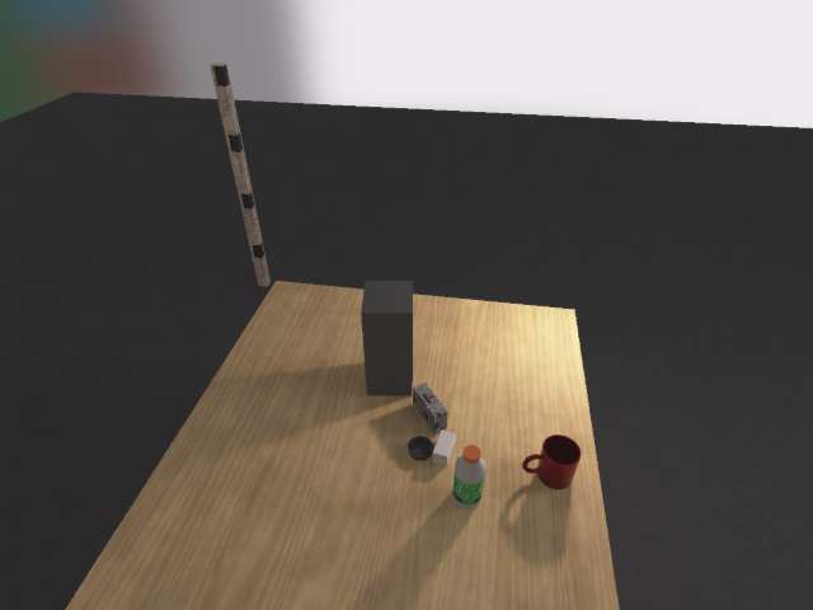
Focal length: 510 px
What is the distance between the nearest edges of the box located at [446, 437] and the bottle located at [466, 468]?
4.6 centimetres.

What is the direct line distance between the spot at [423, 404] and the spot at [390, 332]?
17.4 centimetres.

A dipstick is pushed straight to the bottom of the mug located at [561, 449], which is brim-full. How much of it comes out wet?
7.4 centimetres.

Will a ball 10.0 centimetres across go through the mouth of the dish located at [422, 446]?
Nope.

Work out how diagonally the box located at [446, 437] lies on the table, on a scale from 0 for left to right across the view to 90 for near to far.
70 deg.

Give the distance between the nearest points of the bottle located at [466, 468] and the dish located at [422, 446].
7.9 centimetres.

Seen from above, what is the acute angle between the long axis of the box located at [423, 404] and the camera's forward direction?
27 deg.

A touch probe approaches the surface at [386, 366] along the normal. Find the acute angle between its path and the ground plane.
0 deg.

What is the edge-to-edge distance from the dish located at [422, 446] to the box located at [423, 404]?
2.6 centimetres.

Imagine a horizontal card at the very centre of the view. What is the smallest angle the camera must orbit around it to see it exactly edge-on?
38 deg.

